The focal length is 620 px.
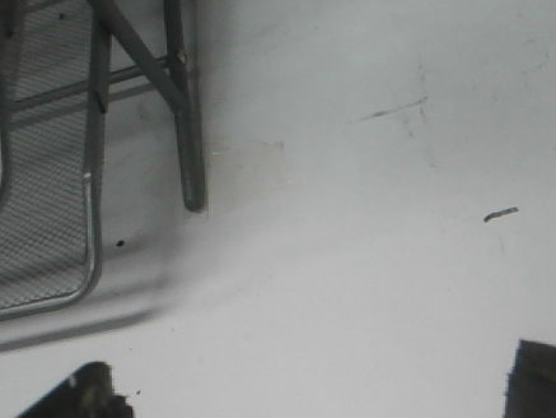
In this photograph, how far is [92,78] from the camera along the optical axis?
0.299 m

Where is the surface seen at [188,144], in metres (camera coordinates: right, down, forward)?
(-0.049, -0.035, 0.347)

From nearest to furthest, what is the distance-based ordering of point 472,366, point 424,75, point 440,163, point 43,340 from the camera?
point 472,366 < point 440,163 < point 424,75 < point 43,340

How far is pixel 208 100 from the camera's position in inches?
14.53

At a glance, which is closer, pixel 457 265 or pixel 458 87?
pixel 457 265

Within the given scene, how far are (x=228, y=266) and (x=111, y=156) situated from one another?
112 mm

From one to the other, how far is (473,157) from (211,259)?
14.0 centimetres

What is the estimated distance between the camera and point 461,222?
284 millimetres

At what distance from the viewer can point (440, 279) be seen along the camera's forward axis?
0.277 meters

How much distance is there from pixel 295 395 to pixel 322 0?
0.223 metres

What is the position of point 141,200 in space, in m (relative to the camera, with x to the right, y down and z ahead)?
(-0.077, -0.005, 0.357)

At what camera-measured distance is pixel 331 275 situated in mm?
297

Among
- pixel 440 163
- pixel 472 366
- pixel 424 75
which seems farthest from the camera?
pixel 424 75

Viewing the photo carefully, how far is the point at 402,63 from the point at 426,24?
0.025 m

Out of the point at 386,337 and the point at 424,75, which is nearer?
the point at 386,337

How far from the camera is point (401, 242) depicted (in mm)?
291

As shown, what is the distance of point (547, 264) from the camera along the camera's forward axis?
263mm

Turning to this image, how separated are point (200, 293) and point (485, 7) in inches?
8.17

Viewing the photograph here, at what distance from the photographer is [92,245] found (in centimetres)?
28.3

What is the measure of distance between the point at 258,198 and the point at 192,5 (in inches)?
5.79

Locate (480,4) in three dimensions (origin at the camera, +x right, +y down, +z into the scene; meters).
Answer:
(0.105, -0.106, 0.327)

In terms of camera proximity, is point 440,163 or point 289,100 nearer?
point 440,163

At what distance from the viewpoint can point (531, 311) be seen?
0.845ft
